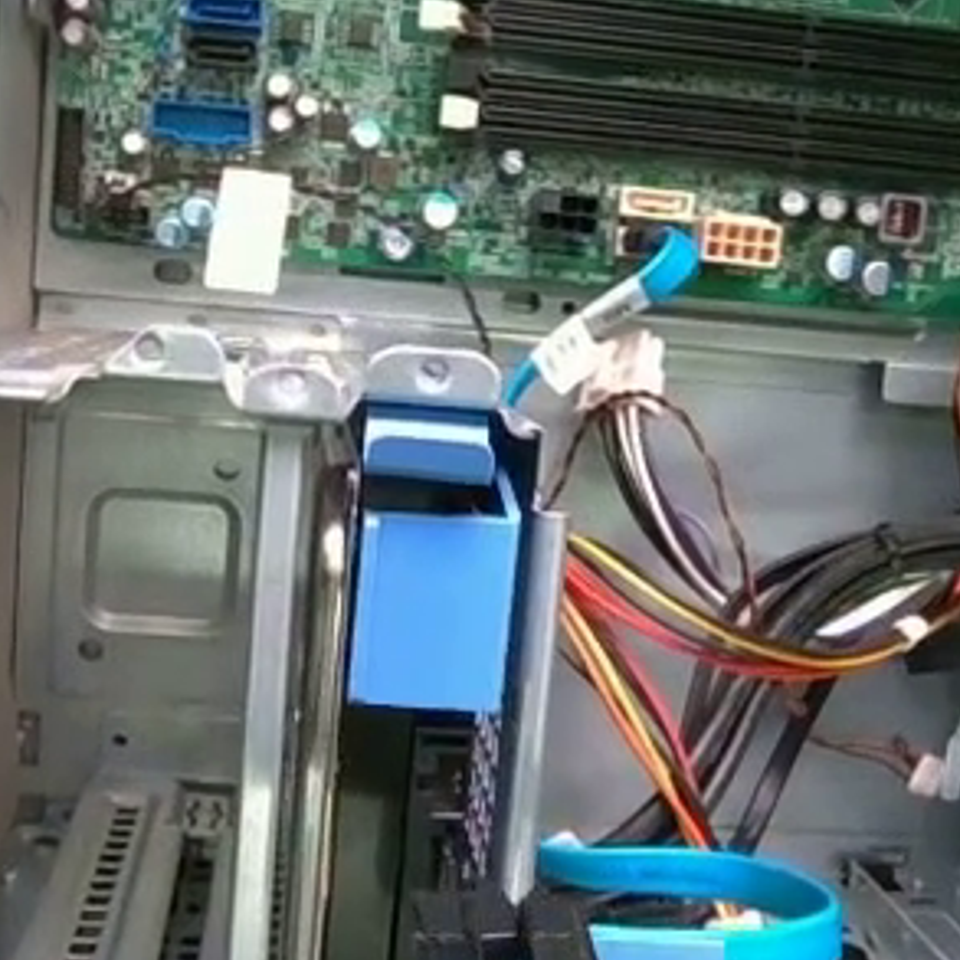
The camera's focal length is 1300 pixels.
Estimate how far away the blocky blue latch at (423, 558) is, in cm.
17.9
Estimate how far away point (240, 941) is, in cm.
18.1
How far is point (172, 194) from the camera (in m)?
0.300
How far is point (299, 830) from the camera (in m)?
0.183
